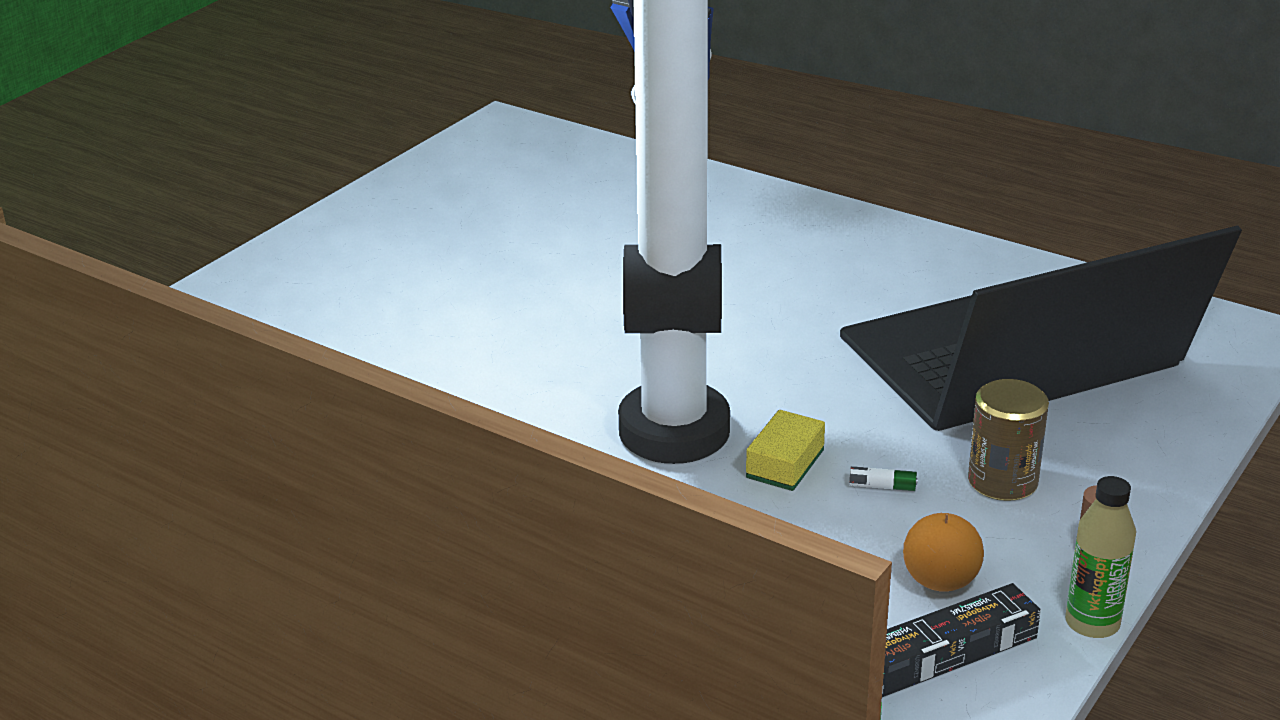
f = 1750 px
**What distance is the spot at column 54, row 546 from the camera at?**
1.53 m

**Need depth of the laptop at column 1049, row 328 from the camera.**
1.89 m

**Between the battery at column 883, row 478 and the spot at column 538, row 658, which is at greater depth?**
the battery at column 883, row 478

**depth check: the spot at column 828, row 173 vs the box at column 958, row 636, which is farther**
the spot at column 828, row 173

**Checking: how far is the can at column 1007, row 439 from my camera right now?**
1.79 m

